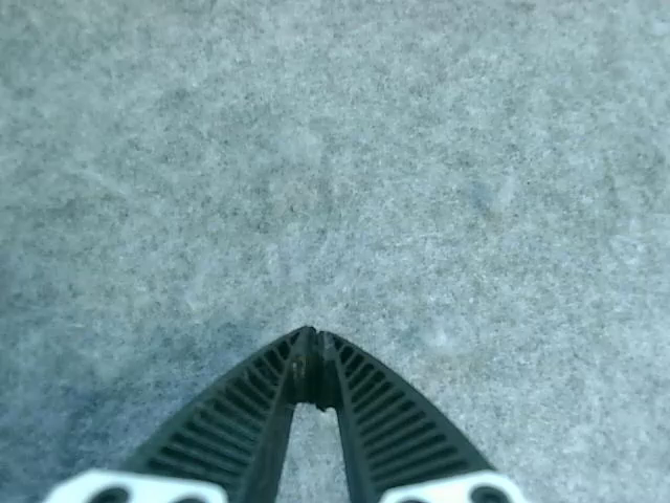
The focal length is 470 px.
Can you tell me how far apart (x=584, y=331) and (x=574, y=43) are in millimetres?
125

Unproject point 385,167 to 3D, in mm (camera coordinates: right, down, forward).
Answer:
(15, -32, 177)

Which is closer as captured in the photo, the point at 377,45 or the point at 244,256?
the point at 244,256

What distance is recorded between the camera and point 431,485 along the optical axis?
7.7 cm

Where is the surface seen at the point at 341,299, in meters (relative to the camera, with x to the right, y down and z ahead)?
(-0.002, 0.016, 0.159)

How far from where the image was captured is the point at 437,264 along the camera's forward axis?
16.6 centimetres

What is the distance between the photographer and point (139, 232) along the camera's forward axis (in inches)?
6.37

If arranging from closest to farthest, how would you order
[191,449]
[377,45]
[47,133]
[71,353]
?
[191,449] < [71,353] < [47,133] < [377,45]

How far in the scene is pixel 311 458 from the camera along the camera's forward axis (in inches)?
5.61

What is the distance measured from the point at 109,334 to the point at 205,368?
0.03m

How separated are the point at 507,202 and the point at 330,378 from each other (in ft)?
0.34

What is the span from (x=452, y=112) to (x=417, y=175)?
0.03 meters

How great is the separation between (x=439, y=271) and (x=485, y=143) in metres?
0.06

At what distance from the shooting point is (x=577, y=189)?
18.0 centimetres

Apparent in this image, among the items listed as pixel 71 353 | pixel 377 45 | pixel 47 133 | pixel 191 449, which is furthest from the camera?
pixel 377 45

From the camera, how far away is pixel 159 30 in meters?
0.19

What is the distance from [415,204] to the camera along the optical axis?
17.3 cm

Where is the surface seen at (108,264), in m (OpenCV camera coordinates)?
(-0.079, 0.004, 0.157)

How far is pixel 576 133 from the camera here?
189 mm

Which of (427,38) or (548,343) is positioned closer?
(548,343)

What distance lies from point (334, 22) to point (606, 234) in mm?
137

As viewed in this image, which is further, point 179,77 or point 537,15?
point 537,15

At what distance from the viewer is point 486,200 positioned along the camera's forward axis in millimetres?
176
